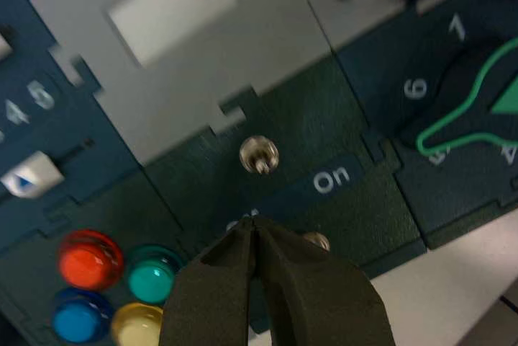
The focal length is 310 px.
[request] Is the red button more than 49 mm wide from edge to edge?
a: No b: Yes
[reply] a: No
[request] Would the red button have to shift to the right or to the left to be centred horizontally in the shot?
a: left b: right
[reply] b: right
